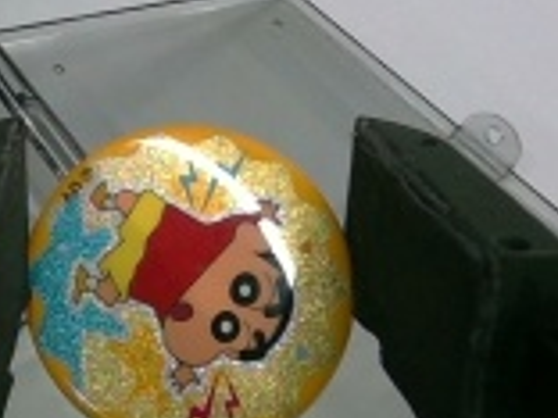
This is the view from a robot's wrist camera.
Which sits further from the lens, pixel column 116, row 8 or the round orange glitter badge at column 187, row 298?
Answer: Pixel column 116, row 8
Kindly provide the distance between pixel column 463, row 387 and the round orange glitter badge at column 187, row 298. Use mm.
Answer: 29 millimeters
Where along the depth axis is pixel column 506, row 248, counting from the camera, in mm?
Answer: 75 millimeters
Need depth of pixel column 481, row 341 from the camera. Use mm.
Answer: 75 millimeters
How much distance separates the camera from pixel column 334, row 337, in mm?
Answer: 93 millimeters
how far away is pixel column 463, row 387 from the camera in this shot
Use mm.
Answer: 77 millimeters
